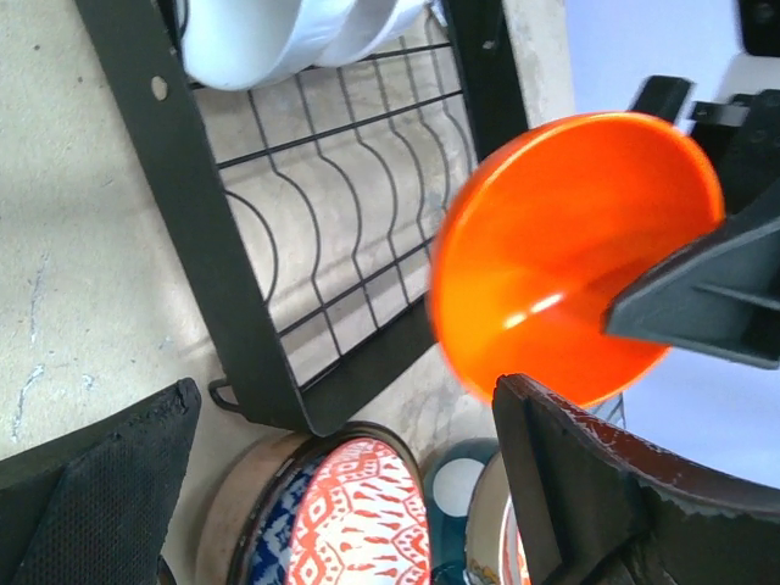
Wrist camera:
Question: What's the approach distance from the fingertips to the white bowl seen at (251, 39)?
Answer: Still 5.1 inches.

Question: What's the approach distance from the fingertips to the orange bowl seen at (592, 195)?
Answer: Still 3.1 inches.

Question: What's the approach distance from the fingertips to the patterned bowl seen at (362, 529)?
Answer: Still 0.4 inches.

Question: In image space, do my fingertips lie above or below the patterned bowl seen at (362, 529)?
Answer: In the photo, the fingertips are above the patterned bowl seen at (362, 529).

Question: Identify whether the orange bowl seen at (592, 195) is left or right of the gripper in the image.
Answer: Right, no doubt.

